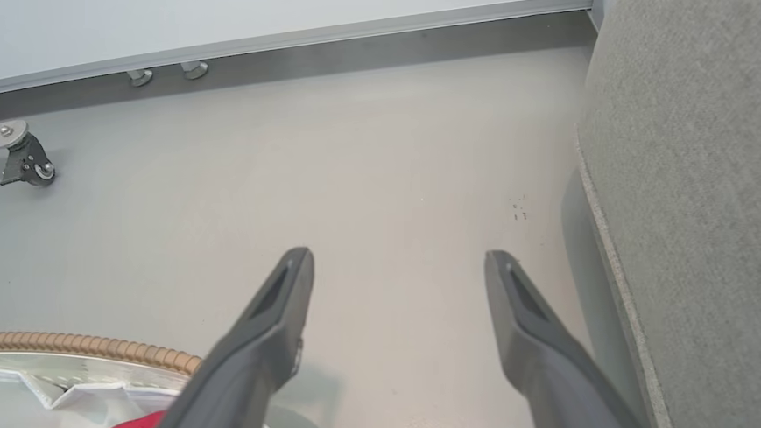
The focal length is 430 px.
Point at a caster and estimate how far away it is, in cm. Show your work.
Location: (30, 167)
Opposite edges: (28, 182), (30, 133)
Span in the image = √((30 - 28)² + (182 - 133)²) = 49 px
True span ≈ 6.3 cm
Depth = focal length × true span / span in the image = 430 × 6.3 / 49 = 55.3 cm
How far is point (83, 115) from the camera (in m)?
0.639
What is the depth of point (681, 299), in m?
0.183
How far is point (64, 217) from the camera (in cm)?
52.5
